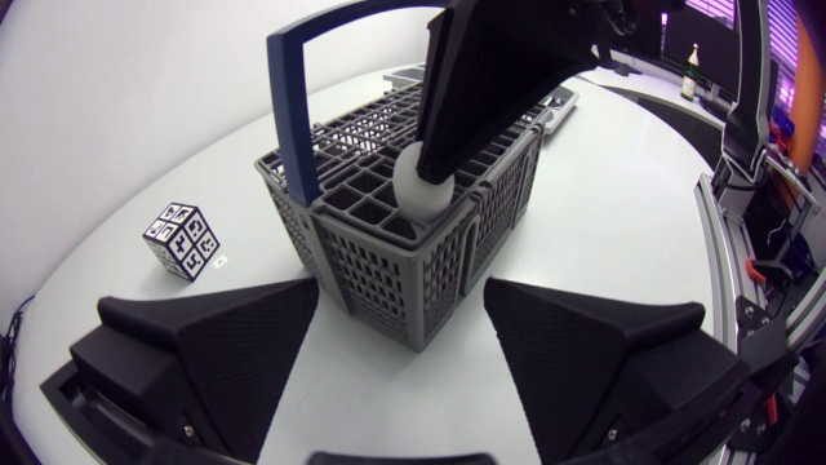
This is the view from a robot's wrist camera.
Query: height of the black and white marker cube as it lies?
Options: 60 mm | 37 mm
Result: 60 mm
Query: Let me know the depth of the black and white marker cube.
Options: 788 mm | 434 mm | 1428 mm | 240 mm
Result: 240 mm
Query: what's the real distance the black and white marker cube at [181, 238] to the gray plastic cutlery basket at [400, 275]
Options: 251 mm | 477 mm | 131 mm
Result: 251 mm
